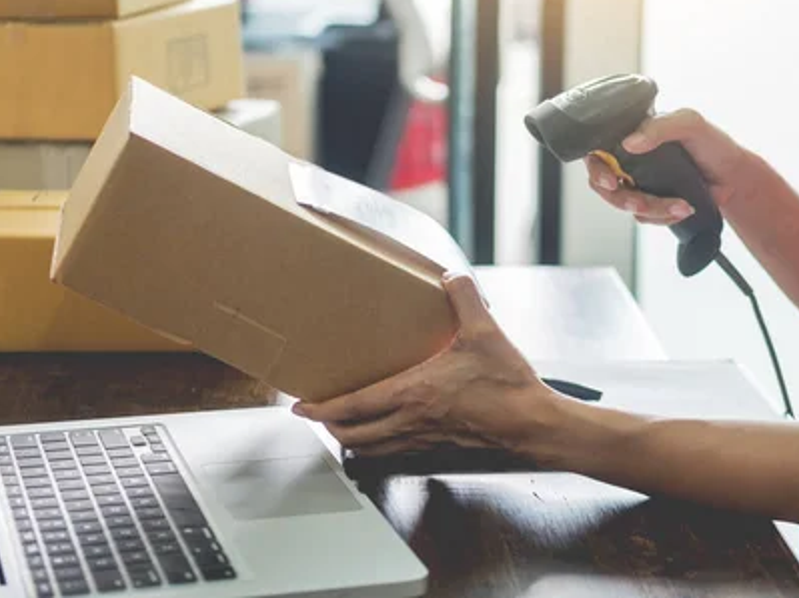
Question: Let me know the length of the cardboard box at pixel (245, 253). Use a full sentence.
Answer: The longest measurement of the cardboard box at pixel (245, 253) is around 0.25 m.

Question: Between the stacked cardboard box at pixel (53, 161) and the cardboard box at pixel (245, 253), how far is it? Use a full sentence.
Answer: The Euclidean distance from the cardboard box at pixel (245, 253) to the stacked cardboard box at pixel (53, 161) measures 0.57 m.

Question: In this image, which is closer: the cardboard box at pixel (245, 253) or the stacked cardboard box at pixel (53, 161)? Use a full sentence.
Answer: Checking the cardboard box at pixel (245, 253) against the stacked cardboard box at pixel (53, 161), the one with less depth is the cardboard box.

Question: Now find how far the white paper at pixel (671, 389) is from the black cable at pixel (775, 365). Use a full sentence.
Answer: The Euclidean distance from the black cable at pixel (775, 365) to the white paper at pixel (671, 389) measures 0.18 m.

